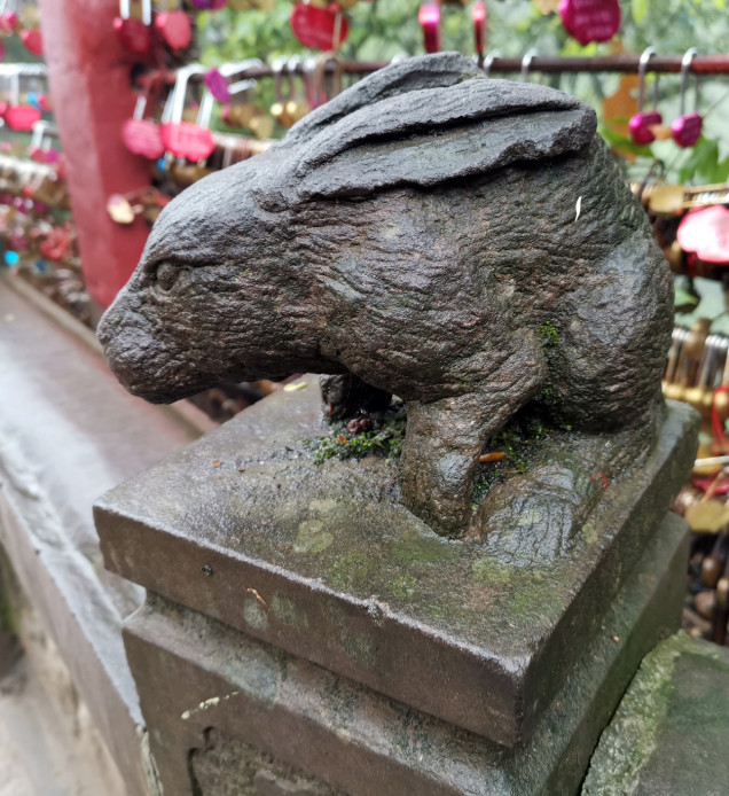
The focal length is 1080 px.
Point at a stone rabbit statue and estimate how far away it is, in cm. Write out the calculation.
Position in the image: (415, 273)
Endpoints: (140, 264), (667, 282)
Size in the image = sqrt((667 - 140)^2 + (282 - 264)^2) = 527 px
Actual size: about 27.4 cm
Depth = focal length * actual size / size in the image = 1080 * 27.4 / 527 = 56.2 cm
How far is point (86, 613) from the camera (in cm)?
83.3
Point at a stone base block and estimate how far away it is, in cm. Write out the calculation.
Position in the image: (379, 564)
Endpoints: (95, 514), (609, 606)
Size in the image = sqrt((609 - 95)^2 + (606 - 514)^2) = 522 px
Actual size: about 27.8 cm
Depth = focal length * actual size / size in the image = 1080 * 27.8 / 522 = 57.5 cm
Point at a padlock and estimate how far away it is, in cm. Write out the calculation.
Position in the image: (687, 121)
Endpoints: (686, 148), (691, 47)
Size in the image = sqrt((691 - 686)^2 + (148 - 47)^2) = 101 px
Actual size: about 7.2 cm
Depth = focal length * actual size / size in the image = 1080 * 7.2 / 101 = 77.0 cm
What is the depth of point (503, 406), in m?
0.563
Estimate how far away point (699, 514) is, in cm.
79.6
